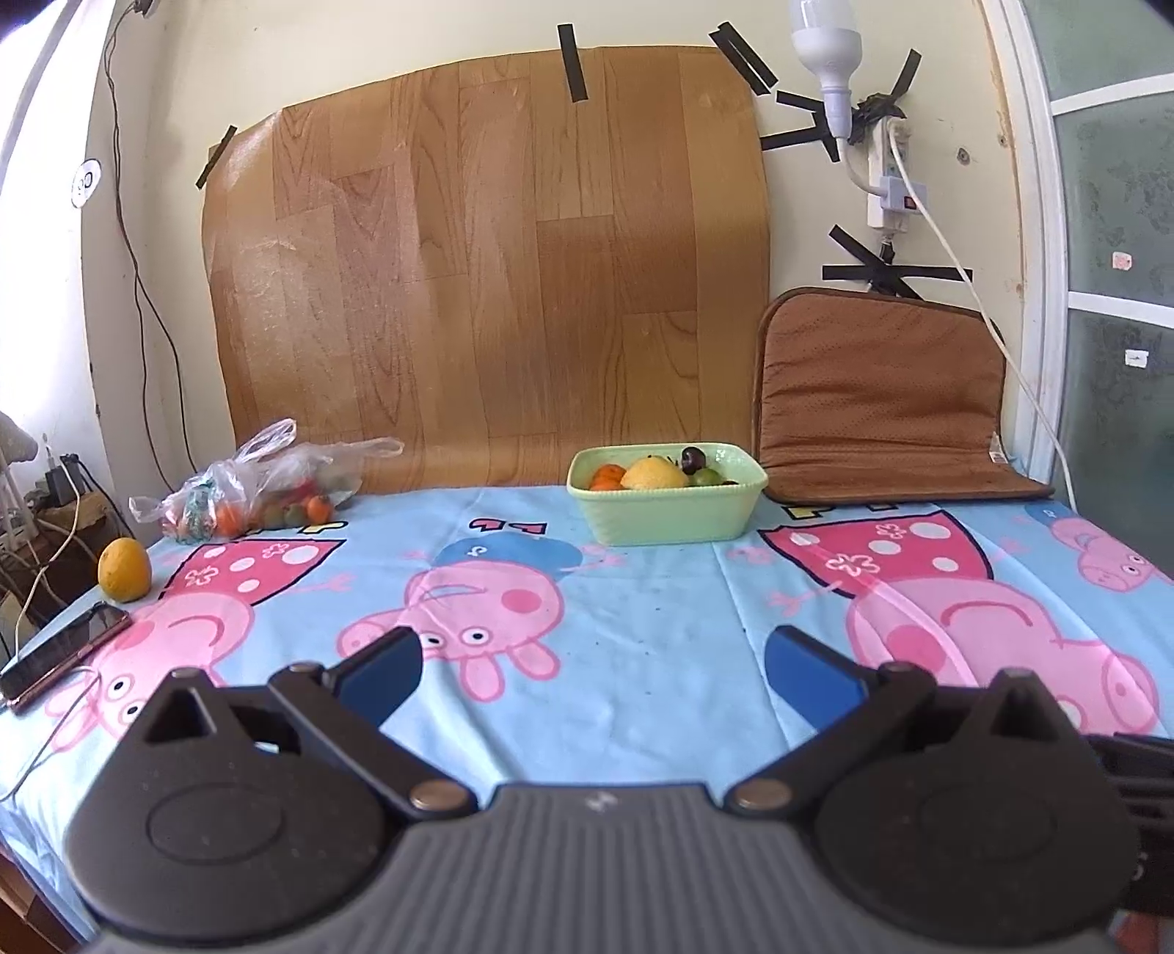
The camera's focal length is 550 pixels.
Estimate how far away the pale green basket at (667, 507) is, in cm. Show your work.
Actual size ≈ 15.1 cm
Opposite edges: (573, 497), (762, 490)
Apparent size = √((762 − 573)² + (497 − 490)²) = 189 px
Depth = focal length × actual size / apparent size = 550 × 15.1 / 189 = 43.9 cm
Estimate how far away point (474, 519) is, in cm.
53.9
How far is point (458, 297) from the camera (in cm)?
60.0
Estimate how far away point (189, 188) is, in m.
0.534
